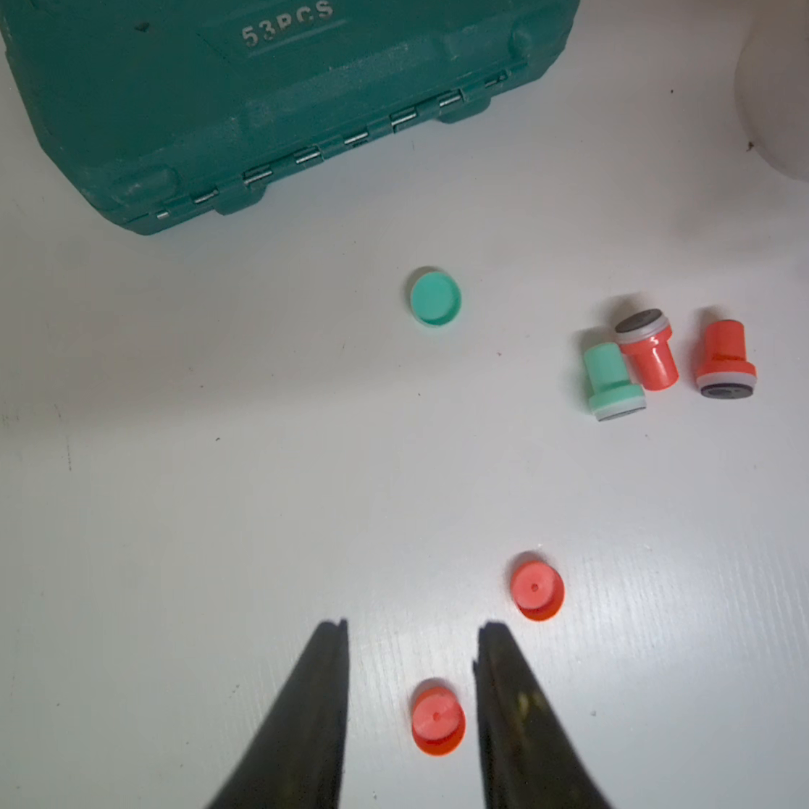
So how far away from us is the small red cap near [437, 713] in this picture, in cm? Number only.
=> 23.8
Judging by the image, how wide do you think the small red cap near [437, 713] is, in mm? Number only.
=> 26
